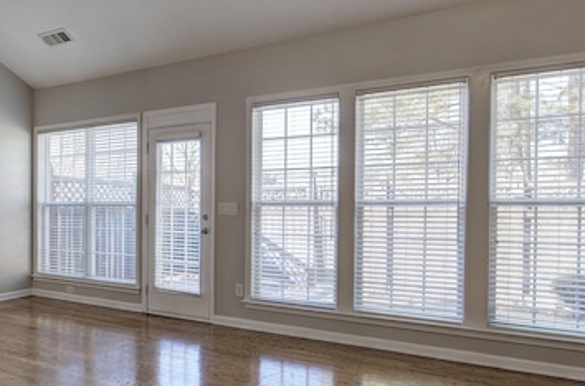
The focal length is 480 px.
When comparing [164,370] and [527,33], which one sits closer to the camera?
[164,370]

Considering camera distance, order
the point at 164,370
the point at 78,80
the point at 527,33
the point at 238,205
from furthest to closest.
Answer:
the point at 78,80 → the point at 238,205 → the point at 527,33 → the point at 164,370

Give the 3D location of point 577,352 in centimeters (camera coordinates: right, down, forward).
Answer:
(193, 113, 372)

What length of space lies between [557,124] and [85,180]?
4.76 metres

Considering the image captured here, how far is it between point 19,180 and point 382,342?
4.74m

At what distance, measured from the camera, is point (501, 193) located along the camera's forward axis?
156 inches

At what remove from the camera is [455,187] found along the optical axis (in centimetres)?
408

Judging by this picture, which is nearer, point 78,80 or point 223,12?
point 223,12

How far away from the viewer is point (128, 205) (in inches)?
209

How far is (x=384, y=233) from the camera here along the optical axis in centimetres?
425

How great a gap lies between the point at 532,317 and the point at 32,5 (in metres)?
5.17

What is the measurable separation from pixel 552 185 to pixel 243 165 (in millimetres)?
2492

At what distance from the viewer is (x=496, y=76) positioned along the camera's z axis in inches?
157

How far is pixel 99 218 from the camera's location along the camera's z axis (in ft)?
18.0

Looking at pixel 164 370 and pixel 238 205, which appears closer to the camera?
pixel 164 370

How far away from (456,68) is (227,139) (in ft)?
6.85

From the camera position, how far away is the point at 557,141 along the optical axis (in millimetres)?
3838

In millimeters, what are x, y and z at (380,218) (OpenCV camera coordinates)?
(708, 227, 4270)

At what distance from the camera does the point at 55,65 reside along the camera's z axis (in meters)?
5.37

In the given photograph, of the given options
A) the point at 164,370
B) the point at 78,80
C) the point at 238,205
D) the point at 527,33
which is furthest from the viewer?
the point at 78,80

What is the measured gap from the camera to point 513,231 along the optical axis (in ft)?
12.9

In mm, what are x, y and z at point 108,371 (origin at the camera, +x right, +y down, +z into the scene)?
(-1326, 1292, 3202)

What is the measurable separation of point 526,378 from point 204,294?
281cm
